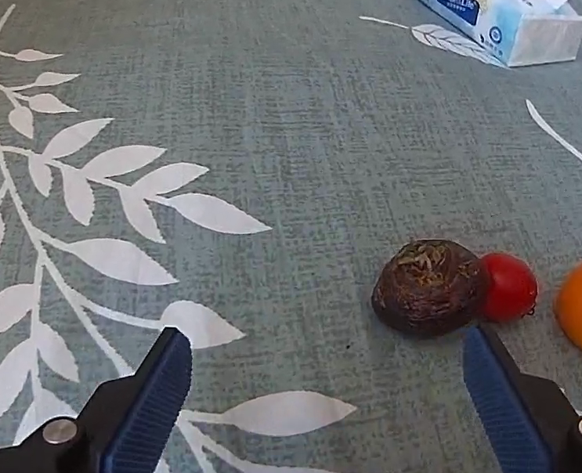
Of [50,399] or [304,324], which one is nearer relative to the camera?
[50,399]

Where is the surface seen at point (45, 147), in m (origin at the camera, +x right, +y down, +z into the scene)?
(-0.119, -0.041, 0.208)

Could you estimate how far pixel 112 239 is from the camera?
7.19 inches

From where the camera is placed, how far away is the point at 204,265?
17.9cm

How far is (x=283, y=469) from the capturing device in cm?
13.7

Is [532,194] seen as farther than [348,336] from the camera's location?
Yes

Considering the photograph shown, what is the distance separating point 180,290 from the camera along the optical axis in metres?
0.173

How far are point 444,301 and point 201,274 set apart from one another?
87 millimetres

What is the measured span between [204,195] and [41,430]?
0.136 m

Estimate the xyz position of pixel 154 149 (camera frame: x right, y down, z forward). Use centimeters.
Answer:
(-6.4, -3.9, 21.6)

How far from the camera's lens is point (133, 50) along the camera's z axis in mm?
264

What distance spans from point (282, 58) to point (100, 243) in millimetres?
157

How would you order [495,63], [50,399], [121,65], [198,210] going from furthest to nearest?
[495,63] > [121,65] > [198,210] > [50,399]

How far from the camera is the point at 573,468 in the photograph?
6.7cm

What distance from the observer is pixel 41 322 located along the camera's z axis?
15.7 cm

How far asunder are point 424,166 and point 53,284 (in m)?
0.175

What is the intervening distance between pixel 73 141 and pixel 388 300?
162 mm

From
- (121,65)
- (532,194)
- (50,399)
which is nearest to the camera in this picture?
(50,399)

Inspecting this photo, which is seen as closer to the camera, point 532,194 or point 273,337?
point 273,337

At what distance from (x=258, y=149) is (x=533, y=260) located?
13.7 cm

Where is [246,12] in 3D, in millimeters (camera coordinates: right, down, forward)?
(-33, -153, 305)

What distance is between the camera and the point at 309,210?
20.4cm

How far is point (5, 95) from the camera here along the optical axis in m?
0.226
